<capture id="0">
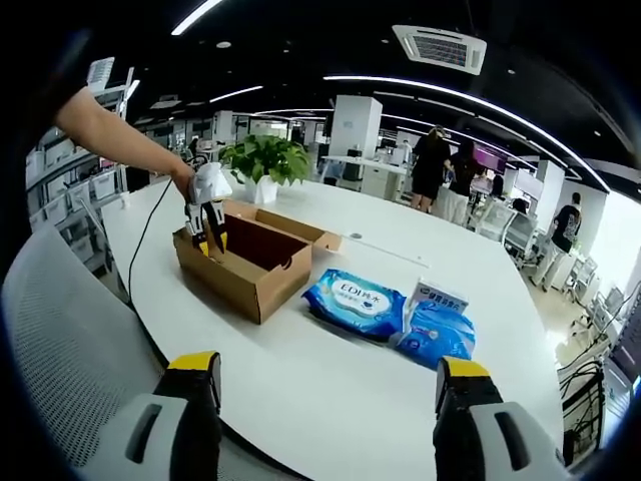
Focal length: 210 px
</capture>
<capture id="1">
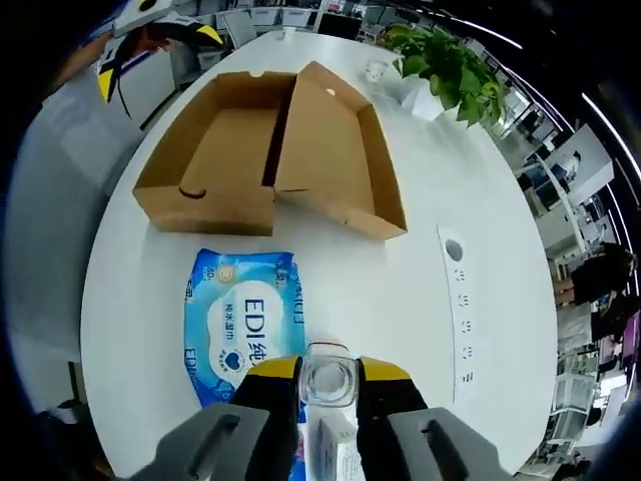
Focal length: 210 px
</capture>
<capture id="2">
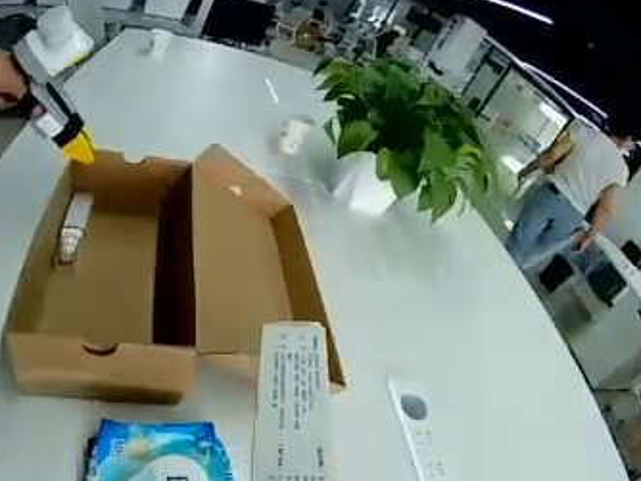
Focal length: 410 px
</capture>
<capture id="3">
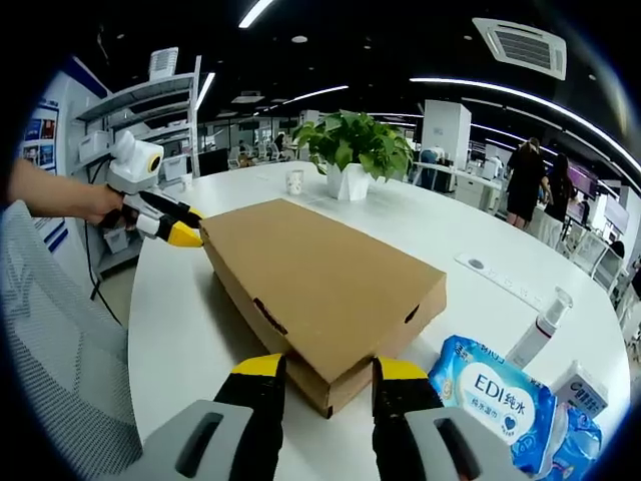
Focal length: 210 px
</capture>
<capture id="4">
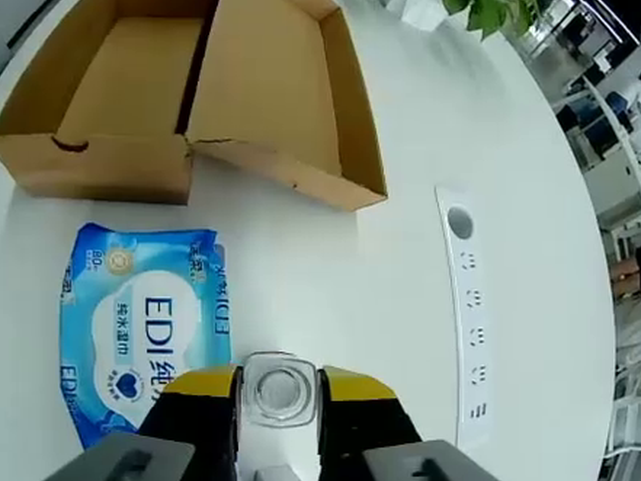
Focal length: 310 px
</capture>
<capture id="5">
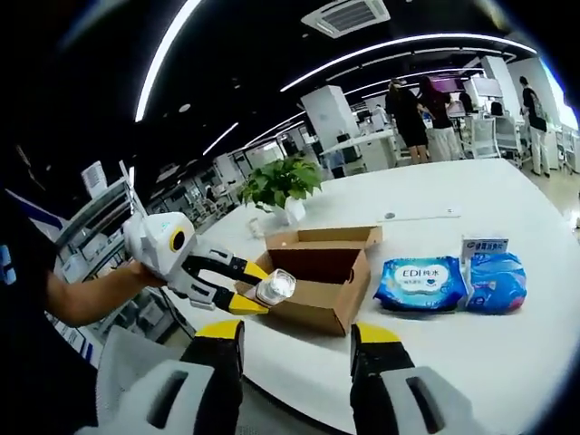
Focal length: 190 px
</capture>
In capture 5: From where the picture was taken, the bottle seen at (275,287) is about twenty centimetres away.
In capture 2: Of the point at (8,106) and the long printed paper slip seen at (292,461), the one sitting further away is the point at (8,106).
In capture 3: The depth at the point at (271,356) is ten centimetres.
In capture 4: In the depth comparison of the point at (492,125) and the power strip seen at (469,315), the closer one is the power strip seen at (469,315).
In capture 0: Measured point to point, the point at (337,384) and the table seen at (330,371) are two centimetres apart.
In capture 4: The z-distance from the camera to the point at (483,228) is thirty-five centimetres.
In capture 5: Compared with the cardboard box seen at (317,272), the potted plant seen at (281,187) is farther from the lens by thirty-two centimetres.
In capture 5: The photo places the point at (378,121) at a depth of four hundred thirty-three centimetres.
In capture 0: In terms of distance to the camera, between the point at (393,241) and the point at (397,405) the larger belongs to the point at (393,241).
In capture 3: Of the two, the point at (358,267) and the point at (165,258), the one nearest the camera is the point at (358,267).
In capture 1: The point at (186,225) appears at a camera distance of twenty centimetres.
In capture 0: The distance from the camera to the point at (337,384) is twenty-six centimetres.
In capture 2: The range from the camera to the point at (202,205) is forty-four centimetres.
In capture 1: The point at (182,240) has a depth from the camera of twenty-two centimetres.
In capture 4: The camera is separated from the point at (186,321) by seventeen centimetres.
